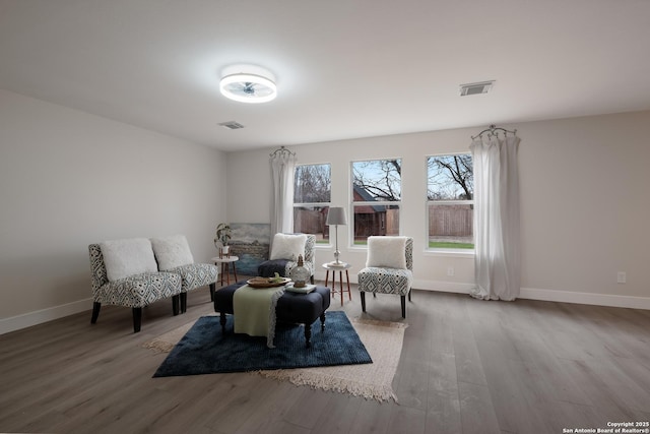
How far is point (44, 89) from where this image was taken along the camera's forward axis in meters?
2.99

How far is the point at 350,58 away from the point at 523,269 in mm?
3743

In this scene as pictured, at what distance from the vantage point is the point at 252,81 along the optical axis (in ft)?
8.52

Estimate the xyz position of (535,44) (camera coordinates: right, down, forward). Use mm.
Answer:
(1625, -1331, 2205)

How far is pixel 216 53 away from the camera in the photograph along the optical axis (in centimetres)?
232

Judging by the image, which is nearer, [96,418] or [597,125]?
[96,418]

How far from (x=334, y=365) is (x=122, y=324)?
2.49m

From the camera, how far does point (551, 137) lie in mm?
3953

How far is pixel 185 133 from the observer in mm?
4652

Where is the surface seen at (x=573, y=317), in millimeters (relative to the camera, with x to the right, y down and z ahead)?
(2883, 1167, 3320)

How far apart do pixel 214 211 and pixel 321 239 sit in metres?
2.24

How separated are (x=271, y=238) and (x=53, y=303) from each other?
312 centimetres

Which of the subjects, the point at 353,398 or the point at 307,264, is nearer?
the point at 353,398

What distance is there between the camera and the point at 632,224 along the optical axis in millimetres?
3662

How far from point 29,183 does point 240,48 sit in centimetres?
291

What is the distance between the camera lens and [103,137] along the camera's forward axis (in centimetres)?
384

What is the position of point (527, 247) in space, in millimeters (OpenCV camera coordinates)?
(2878, 433, 4062)

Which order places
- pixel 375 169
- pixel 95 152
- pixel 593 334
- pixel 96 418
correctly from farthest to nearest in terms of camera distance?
pixel 375 169
pixel 95 152
pixel 593 334
pixel 96 418

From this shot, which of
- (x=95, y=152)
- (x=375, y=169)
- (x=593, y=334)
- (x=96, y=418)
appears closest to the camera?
(x=96, y=418)

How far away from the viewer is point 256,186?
5.73 m

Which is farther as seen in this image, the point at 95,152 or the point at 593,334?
the point at 95,152

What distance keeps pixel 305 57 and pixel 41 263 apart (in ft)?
12.1

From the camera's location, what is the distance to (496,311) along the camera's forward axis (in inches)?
140
